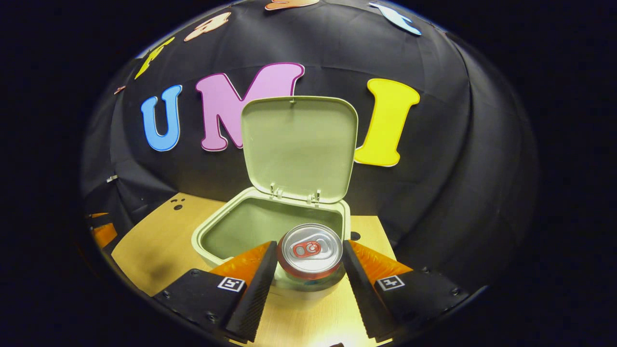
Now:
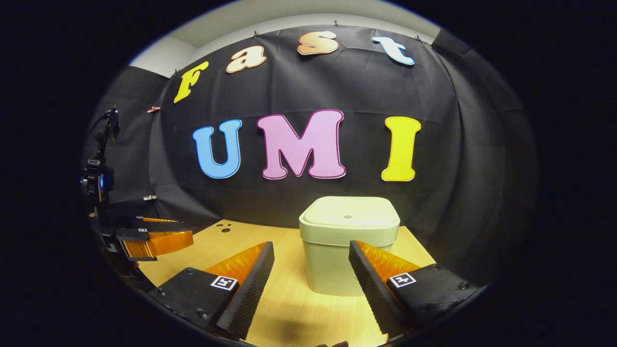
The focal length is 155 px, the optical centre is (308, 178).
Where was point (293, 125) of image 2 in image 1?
[235, 84]
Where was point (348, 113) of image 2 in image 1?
[313, 68]
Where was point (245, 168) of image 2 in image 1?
[185, 139]
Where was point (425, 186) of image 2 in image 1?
[410, 176]
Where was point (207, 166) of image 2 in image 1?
[152, 139]
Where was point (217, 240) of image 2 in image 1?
[170, 220]
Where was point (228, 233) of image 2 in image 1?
[180, 210]
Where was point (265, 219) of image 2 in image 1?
[215, 195]
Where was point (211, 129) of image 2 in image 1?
[155, 99]
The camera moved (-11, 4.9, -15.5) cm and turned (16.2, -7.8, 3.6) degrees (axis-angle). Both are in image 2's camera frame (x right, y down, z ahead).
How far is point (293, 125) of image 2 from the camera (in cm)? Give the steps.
In image 1: (235, 84)
Lens distortion: too large to triangulate
Depth ≈ 57.5 cm
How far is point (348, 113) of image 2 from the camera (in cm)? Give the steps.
In image 1: (313, 68)
Lens distortion: too large to triangulate
Depth ≈ 52.8 cm
